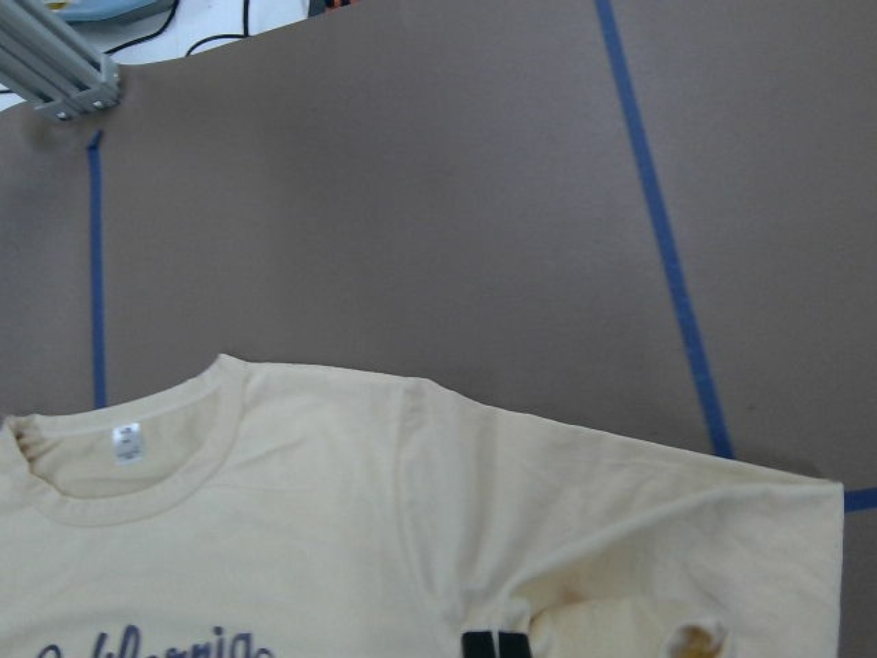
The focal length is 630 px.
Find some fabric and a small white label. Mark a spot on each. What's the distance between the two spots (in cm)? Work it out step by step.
Fabric: pixel (293, 510), depth ≈ 39.9 cm
Small white label: pixel (126, 437), depth ≈ 43.8 cm
Gap in the image plane ≈ 13.0 cm
Depth gap = 43.8 − 39.9 = 3.9 cm
Straight-line distance = √(gap in the image plane² + depth gap²) = √(13.0² + 3.9²) = 13.6 cm
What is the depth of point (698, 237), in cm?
38.1
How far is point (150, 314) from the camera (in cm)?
45.8
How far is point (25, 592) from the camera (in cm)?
42.7
